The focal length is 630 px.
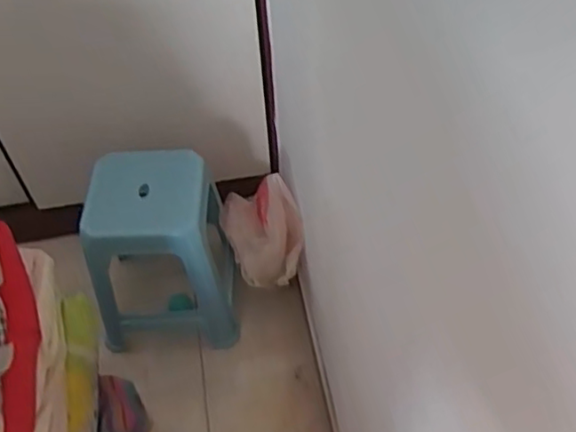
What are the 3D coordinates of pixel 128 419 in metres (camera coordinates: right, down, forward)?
(-0.378, 0.482, 1.523)

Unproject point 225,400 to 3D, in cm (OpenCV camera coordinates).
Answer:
(-18.8, 55.2, 190.8)

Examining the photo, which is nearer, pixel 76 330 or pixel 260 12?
pixel 76 330

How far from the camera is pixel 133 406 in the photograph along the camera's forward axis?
159.6 centimetres

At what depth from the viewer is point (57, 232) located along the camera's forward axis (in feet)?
6.673

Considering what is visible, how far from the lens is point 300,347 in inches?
69.70

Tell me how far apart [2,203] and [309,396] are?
108.2 cm

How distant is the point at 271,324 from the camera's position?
1.803 m

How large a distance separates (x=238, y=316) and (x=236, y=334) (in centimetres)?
5.7

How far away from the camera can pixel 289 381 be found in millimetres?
1822

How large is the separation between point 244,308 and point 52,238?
73.7cm

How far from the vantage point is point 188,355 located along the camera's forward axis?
1.888m

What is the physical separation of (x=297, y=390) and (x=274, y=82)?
95.1cm

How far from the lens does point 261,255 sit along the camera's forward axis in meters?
1.786

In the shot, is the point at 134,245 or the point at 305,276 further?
the point at 305,276

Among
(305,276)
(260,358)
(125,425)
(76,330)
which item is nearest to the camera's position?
(76,330)

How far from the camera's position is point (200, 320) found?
5.815ft

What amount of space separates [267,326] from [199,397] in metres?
0.332

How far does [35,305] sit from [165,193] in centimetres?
45.7

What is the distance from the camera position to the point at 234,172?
2586mm

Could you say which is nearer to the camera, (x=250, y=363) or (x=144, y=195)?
(x=144, y=195)

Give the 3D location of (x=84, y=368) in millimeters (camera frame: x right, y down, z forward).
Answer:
(-433, 325, 1372)

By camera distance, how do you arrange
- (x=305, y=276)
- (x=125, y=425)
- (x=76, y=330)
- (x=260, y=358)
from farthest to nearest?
(x=260, y=358), (x=305, y=276), (x=125, y=425), (x=76, y=330)
